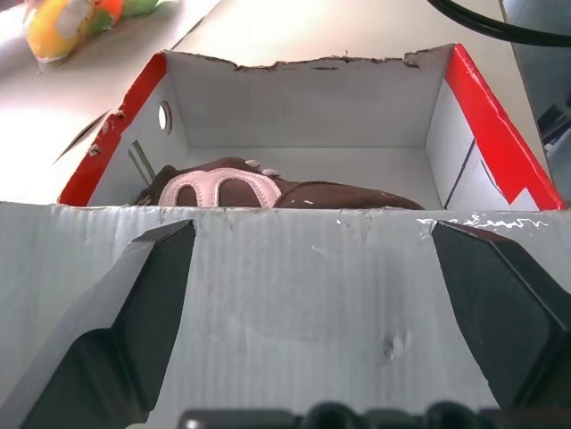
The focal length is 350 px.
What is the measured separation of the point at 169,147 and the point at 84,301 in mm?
176

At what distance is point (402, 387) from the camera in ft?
0.350

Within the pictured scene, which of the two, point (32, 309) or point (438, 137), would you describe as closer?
point (32, 309)

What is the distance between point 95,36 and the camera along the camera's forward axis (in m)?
0.416

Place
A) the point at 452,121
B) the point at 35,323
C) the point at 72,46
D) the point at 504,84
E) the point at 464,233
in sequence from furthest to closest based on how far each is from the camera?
1. the point at 72,46
2. the point at 504,84
3. the point at 452,121
4. the point at 35,323
5. the point at 464,233

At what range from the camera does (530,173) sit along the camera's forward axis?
12.9 centimetres

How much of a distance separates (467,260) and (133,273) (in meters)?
0.077

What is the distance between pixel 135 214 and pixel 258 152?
143 millimetres

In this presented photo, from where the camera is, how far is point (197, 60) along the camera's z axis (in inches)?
8.30

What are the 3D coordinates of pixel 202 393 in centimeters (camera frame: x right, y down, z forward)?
(-2.6, 5.5, 10.9)

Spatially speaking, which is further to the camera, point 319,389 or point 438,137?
point 438,137

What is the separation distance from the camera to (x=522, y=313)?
6.8 centimetres

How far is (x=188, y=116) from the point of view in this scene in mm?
239

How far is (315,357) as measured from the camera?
0.111 meters

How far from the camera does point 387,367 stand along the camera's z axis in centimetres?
10.8

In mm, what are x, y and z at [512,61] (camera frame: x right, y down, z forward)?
(193, -133, 297)

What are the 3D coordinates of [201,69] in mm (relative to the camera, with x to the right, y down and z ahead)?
(-51, -90, 214)

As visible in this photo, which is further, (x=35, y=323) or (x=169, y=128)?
(x=169, y=128)

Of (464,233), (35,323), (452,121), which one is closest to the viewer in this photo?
(464,233)

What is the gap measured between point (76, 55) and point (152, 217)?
1.272ft

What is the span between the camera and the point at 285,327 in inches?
4.46

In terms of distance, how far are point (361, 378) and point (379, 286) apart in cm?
2.9

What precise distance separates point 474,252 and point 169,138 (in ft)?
0.642
